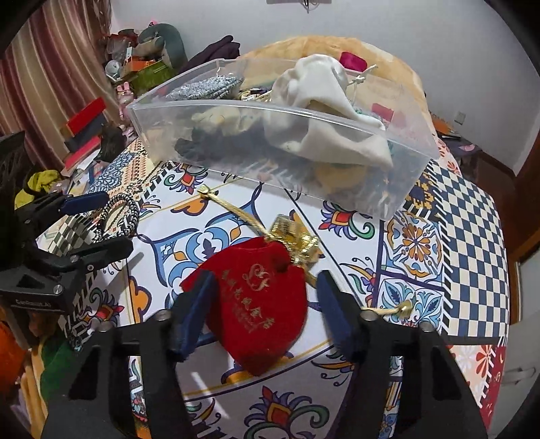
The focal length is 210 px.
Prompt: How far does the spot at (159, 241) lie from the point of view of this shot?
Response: about 5.9 in

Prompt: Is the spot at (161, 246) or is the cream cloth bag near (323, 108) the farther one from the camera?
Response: the spot at (161, 246)

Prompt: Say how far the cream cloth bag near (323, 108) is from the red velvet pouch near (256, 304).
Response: about 4.7 in

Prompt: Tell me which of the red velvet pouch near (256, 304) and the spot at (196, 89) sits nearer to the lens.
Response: the red velvet pouch near (256, 304)

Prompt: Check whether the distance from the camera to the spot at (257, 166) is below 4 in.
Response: no

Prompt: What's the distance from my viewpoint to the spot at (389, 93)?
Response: about 6.9 in

